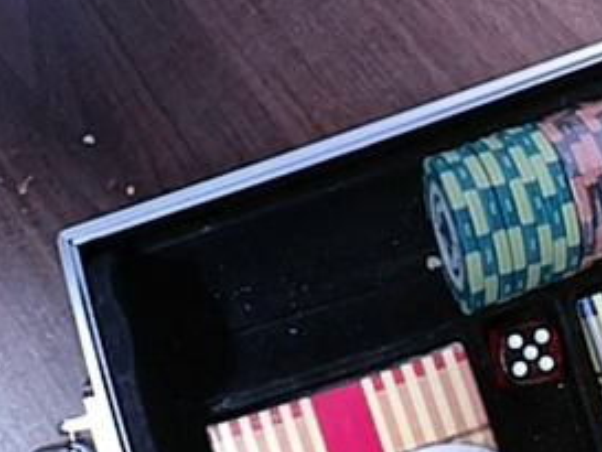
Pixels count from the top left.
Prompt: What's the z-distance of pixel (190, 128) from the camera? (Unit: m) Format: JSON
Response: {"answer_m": 0.219}

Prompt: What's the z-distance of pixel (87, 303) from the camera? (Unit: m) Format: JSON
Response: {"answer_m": 0.178}

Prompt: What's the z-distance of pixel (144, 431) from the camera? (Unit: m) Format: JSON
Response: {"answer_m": 0.164}

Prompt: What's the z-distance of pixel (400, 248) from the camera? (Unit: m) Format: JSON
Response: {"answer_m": 0.202}

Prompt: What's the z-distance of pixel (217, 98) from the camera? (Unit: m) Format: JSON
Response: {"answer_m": 0.220}

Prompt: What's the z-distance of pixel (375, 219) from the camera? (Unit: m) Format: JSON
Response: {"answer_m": 0.200}

